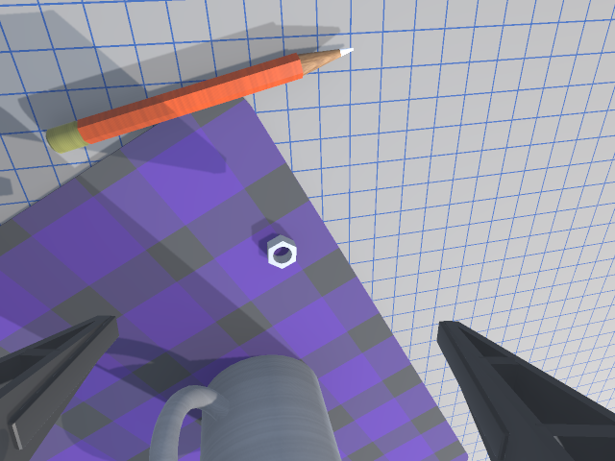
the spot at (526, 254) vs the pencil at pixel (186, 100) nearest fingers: pencil at pixel (186, 100)
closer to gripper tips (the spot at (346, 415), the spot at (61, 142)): spot at (61, 142)
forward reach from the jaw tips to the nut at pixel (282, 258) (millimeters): 83
